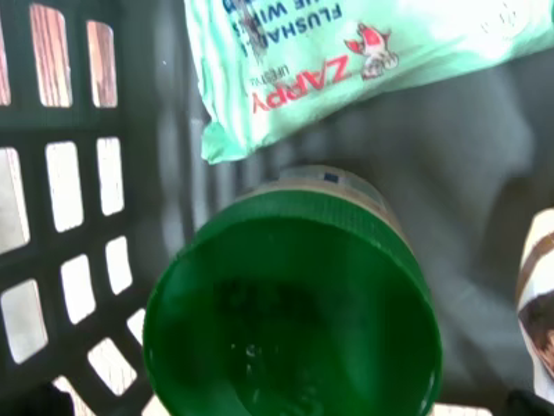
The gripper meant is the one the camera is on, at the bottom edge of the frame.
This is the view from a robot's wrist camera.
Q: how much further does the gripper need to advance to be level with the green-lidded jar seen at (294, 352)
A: 0.6cm
